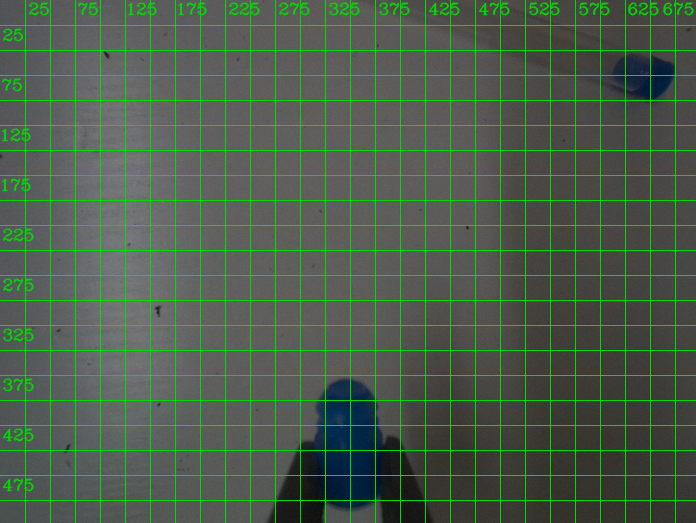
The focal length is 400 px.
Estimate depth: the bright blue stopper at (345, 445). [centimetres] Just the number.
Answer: 8.6
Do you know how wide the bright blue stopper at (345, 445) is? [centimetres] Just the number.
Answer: 1.5
